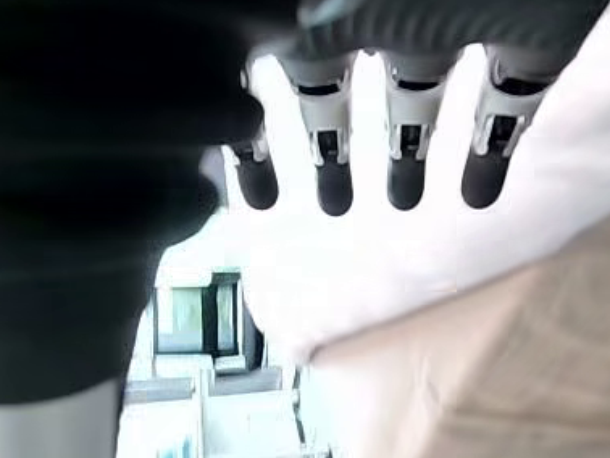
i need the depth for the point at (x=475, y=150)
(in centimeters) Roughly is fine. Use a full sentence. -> From the look of it, the point at (x=475, y=150) is 14 centimetres from the camera.
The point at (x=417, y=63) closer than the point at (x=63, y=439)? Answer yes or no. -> no
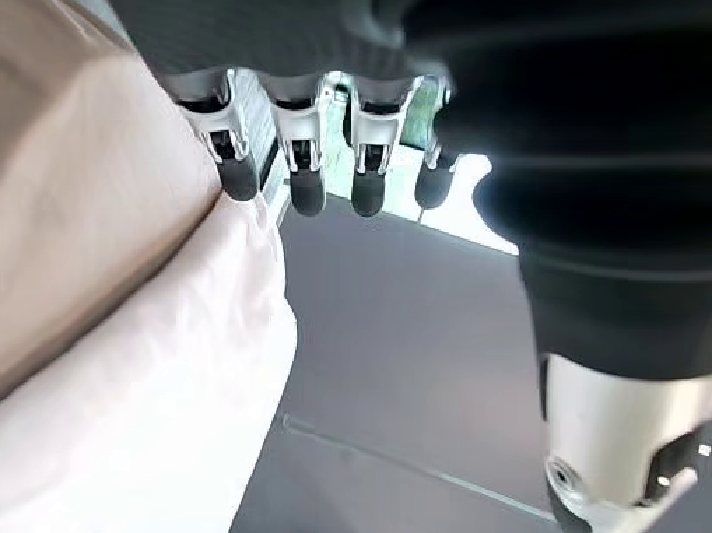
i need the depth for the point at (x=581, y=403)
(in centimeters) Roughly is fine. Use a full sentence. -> From the look of it, the point at (x=581, y=403) is 9 centimetres from the camera.
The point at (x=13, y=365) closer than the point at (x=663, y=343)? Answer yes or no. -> no
